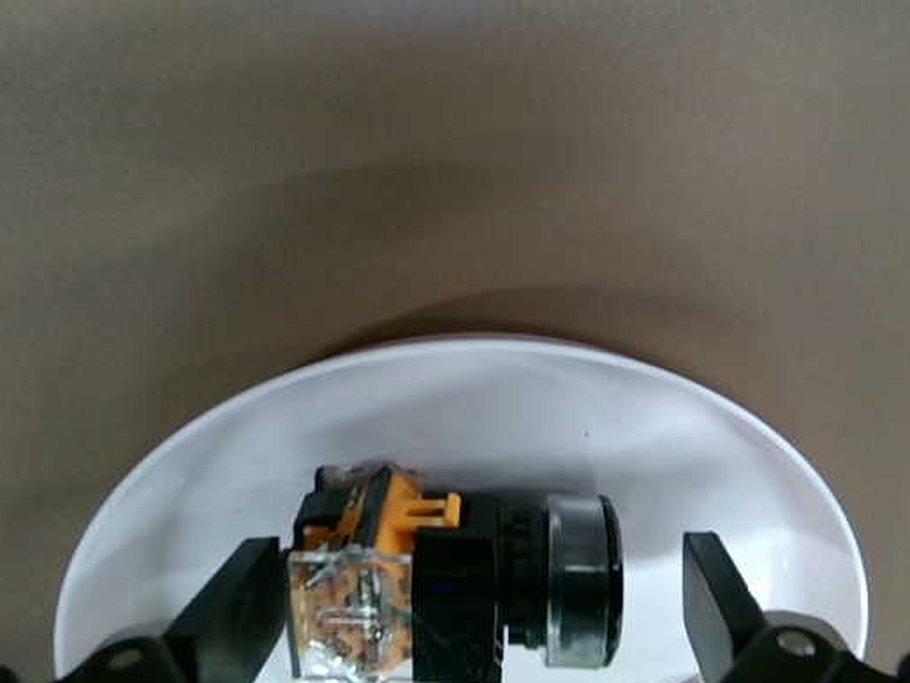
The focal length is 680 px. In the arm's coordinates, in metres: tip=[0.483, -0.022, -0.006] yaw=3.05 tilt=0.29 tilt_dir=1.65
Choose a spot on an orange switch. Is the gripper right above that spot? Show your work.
Orange switch: pixel (435, 585)
Going straight down, the gripper lands at: (481, 546)
Gap right in the picture ≈ -0.009 m
Gap up in the picture ≈ 0.016 m (measured parallel to the ground, though from here the point appears below the landing spot)
Picture right, in the arm's axes = (cos(yaw), sin(yaw)) = (cos(3.05), sin(3.05)) = (-0.996, 0.091)
Picture up, in the arm's axes = (-sin(yaw), cos(yaw)) = (-0.091, -0.996)
Move = gap right × picture right + gap up × picture up = -0.009 × (-0.996, 0.091) + 0.016 × (-0.091, -0.996) = (0.008, -0.017) m
Target = tip + move = (0.483, -0.022) + (0.008, -0.017) = (0.491, -0.039) m
Distance to move = √(0.008² + (-0.017)²) = 0.019 m
Lined up (within 0.02 m)? 0.019 < 0.02, so yes
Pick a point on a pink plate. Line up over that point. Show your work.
Pink plate: pixel (490, 400)
Going straight down, the gripper lands at: (481, 546)
Gap right in the picture ≈ 0.003 m
Gap up in the picture ≈ 0.042 m
Picture right, in the arm's axes = (cos(yaw), sin(yaw)) = (cos(3.05), sin(3.05)) = (-0.996, 0.091)
Picture up, in the arm's axes = (-sin(yaw), cos(yaw)) = (-0.091, -0.996)
Move = gap right × picture right + gap up × picture up = 0.003 × (-0.996, 0.091) + 0.042 × (-0.091, -0.996) = (-0.007, -0.042) m
Target = tip + move = (0.483, -0.022) + (-0.007, -0.042) = (0.476, -0.064) m
Distance to move = √((-0.007)² + (-0.042)²) = 0.043 m
Lined up to begin with (within 0.02 m)? 0.043 ≥ 0.02, so no
